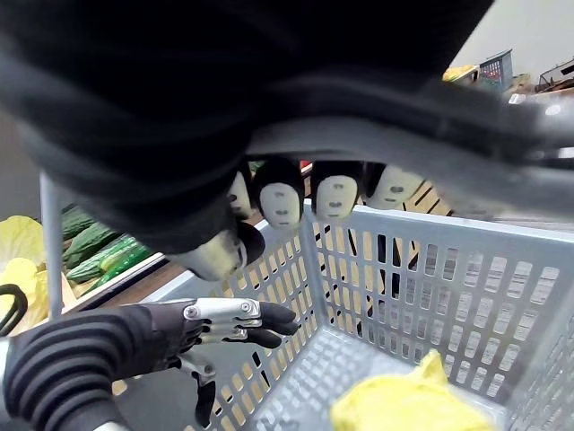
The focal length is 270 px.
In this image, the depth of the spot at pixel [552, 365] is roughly 21.1 centimetres.
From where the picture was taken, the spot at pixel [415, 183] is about 8.7 centimetres away.
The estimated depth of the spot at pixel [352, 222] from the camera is 29.8 centimetres.
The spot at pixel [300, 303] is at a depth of 37.2 centimetres.
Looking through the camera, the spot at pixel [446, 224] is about 23.6 centimetres away.
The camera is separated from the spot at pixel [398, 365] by 34.6 centimetres.
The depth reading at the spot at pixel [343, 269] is 34.1 centimetres.
